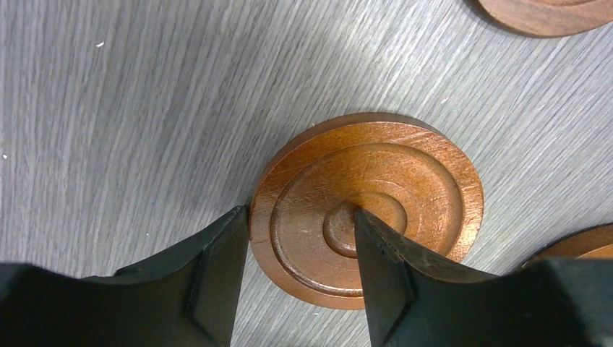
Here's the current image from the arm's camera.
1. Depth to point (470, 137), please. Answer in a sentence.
The camera is 13.8 centimetres from point (470, 137).
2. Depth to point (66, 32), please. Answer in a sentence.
The camera is 11.0 centimetres from point (66, 32).
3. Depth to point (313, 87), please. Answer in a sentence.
The camera is 12.4 centimetres from point (313, 87).
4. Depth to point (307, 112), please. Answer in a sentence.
The camera is 12.9 centimetres from point (307, 112).
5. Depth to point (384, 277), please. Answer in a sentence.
The camera is 9.0 centimetres from point (384, 277).
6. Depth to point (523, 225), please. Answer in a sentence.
The camera is 16.4 centimetres from point (523, 225).
